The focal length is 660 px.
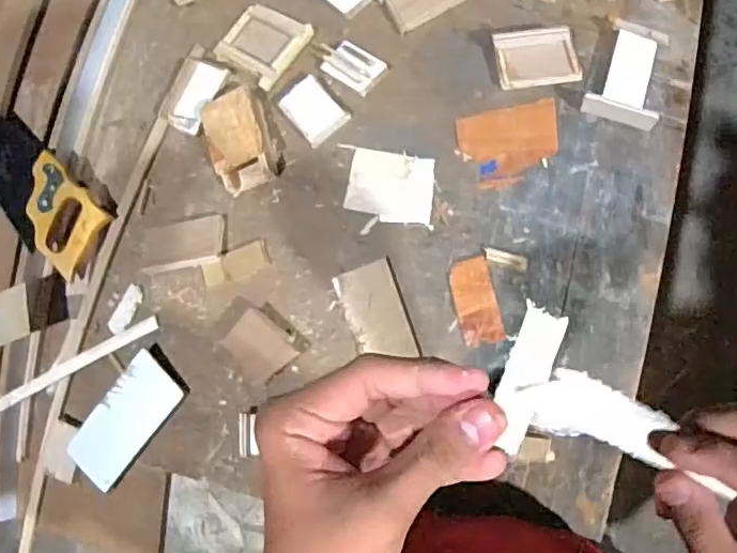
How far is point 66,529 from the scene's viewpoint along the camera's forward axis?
70.7 cm

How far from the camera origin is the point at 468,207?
0.678 m

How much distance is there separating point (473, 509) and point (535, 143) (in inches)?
15.07

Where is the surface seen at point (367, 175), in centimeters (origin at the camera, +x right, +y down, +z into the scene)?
(-0.3, -10.8, 70.4)

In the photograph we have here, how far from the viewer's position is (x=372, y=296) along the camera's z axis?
676 millimetres

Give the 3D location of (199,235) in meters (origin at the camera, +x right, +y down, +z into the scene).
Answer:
(-0.189, -0.049, 0.725)

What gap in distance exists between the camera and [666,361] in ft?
4.279

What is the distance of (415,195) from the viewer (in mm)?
688

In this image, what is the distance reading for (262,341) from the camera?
0.660 metres

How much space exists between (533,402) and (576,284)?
43.1cm

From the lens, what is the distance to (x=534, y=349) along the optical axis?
0.785ft

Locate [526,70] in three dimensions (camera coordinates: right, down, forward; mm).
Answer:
(160, -224, 671)

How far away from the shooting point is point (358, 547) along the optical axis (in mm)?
227

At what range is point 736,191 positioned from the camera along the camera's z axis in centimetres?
127.0
